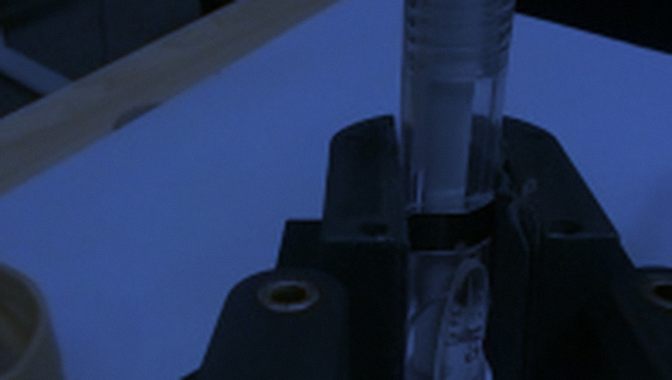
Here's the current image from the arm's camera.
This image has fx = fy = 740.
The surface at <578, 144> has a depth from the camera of 42.6 centimetres.
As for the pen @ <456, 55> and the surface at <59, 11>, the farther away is the surface at <59, 11>.
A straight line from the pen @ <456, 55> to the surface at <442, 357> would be 3.7 centimetres long.
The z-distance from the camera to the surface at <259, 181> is 40.2 centimetres.
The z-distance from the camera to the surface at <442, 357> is 9.1 centimetres.
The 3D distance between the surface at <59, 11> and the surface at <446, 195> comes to 212.7 centimetres.
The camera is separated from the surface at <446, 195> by 8.5 centimetres.
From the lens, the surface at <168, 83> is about 52.2 centimetres away.
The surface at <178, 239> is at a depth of 36.7 centimetres.
